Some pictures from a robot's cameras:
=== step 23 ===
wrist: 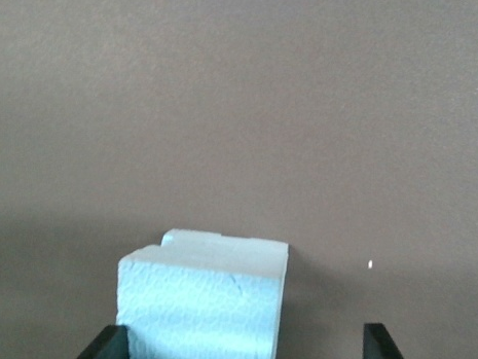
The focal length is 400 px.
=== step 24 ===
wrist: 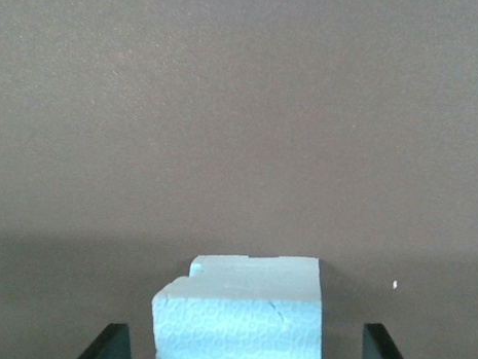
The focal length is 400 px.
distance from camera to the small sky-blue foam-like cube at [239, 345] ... 13 cm.
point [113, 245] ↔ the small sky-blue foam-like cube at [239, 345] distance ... 10 cm.
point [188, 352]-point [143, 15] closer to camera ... Point [188, 352].
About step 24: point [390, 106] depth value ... 18 cm.
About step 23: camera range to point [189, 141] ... 20 cm.
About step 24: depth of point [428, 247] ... 18 cm.
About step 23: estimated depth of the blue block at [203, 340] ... 14 cm.
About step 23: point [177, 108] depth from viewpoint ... 20 cm.
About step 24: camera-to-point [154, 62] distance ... 20 cm.
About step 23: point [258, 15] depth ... 19 cm.
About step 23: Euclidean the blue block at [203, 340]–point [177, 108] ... 11 cm.
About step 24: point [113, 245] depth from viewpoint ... 20 cm.
